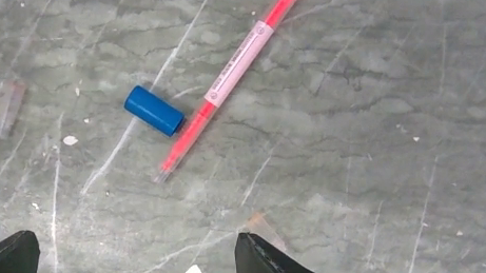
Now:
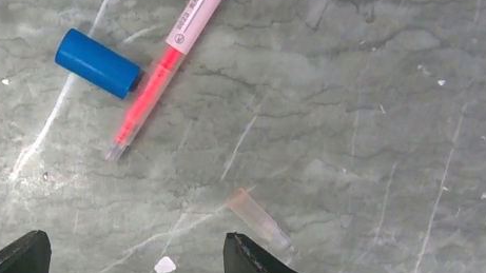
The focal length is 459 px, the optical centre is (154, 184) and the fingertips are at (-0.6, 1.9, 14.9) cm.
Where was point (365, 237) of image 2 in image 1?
[358, 261]
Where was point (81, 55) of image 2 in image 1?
[143, 104]
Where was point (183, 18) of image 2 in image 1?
[217, 82]
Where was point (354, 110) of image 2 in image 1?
[347, 156]
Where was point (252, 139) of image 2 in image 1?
[266, 174]
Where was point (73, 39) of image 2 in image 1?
[138, 93]
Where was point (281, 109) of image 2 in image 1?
[290, 152]
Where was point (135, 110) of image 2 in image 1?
[178, 146]
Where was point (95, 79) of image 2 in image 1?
[151, 121]
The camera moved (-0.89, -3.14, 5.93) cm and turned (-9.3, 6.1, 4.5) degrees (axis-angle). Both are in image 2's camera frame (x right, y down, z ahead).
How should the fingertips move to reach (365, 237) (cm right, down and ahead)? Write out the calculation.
Same point in image 1: (358, 261)
Lens distortion: small
Without the rotation = (358, 261) rotated by (9.3, -6.1, -4.5) degrees = (302, 171)
Disparity in y = 171 - 237 = -66 px
Pixels from centre = 171 - 184 = -13 px
Depth = (focal length · move down - pixels from centre · move ahead) / disparity = (459 · (-3.14) - (-13) · 5.93) / (-66) = (-1441.26 - (-77.09)) / (-66) = -1364.17 / (-66) = 20.7 cm
Right of the camera = (x - centre x) · depth / focal length = (365 - 154) · 20.7 / 459 = 9.5 cm
Down from the camera = (y - centre y) · depth / focal length = (237 - 184) · 20.7 / 459 = 2.4 cm
Offset = (right, down, depth) - fingertips = (9.5, 2.4, 20.7) - (-0.6, 1.9, 14.9) = (10.1, 0.5, 5.8) cm
Between the fingers? no
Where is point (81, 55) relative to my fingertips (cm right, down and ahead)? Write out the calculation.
Same point in image 1: (143, 104)
Lens distortion: small
Without the rotation = (143, 104) rotated by (9.3, -6.1, -4.5) degrees = (83, 26)
Disparity in y = 26 - 55 = -29 px
Pixels from centre = 26 - 184 = -158 px
Depth = (focal length · move down - pixels from centre · move ahead) / disparity = (459 · (-3.14) - (-158) · 5.93) / (-29) = (-1441.26 - (-936.94)) / (-29) = -504.32 / (-29) = 17.4 cm
Right of the camera = (x - centre x) · depth / focal length = (81 - 154) · 17.4 / 459 = -2.8 cm
Down from the camera = (y - centre y) · depth / focal length = (55 - 184) · 17.4 / 459 = -4.9 cm
Offset = (right, down, depth) - fingertips = (-2.8, -4.9, 17.4) - (-0.6, 1.9, 14.9) = (-2.2, -6.8, 2.5) cm
Between the fingers? no
